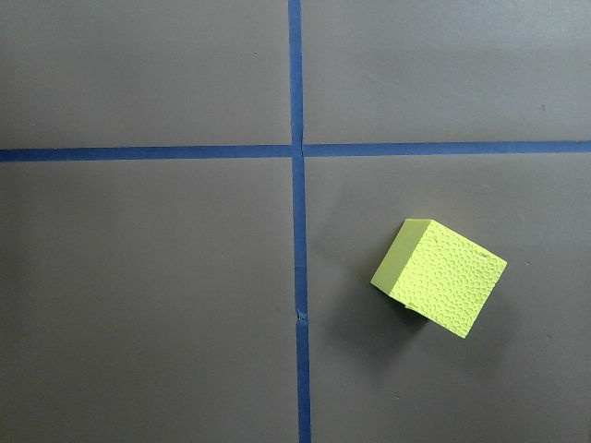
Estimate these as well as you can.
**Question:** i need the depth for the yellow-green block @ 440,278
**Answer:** about 29.0 cm

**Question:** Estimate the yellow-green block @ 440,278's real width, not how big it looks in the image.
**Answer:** about 7.9 cm

